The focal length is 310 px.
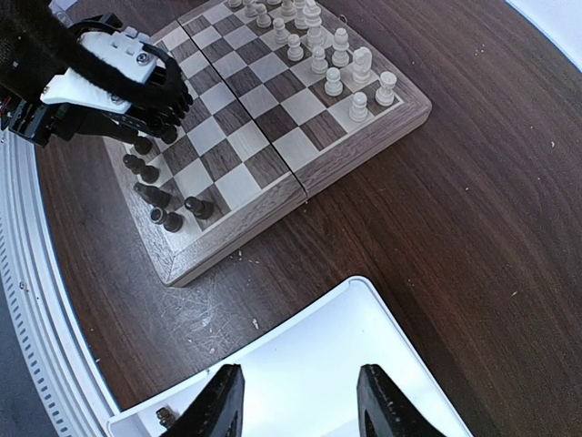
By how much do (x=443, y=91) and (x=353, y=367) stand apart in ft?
0.913

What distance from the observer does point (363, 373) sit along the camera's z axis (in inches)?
3.45

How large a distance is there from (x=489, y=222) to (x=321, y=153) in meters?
0.165

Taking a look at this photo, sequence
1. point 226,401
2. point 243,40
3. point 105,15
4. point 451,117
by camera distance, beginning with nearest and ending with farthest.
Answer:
point 226,401 < point 105,15 < point 451,117 < point 243,40

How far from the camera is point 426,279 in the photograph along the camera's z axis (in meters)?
0.240

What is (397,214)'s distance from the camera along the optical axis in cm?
25.6

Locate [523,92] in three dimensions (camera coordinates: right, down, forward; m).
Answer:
(0.262, -0.142, 0.269)

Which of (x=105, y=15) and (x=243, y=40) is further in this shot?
(x=243, y=40)

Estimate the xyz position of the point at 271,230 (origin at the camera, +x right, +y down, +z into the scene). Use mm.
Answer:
(-21, 13, 265)

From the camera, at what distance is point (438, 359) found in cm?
22.2

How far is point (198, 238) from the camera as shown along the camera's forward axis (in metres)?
0.245

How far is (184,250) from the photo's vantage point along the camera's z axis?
244 millimetres

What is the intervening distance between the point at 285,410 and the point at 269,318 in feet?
0.269

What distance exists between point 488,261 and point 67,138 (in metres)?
0.341

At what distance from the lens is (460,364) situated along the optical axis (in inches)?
8.58

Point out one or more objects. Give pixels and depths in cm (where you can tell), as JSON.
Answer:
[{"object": "white tray", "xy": [318, 346], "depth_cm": 23.5}, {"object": "cream chessmen", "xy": [327, 55]}, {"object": "dark worktop", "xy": [455, 228], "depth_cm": 24.6}]

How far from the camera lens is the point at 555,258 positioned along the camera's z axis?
0.225 m

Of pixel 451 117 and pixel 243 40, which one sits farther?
pixel 243 40
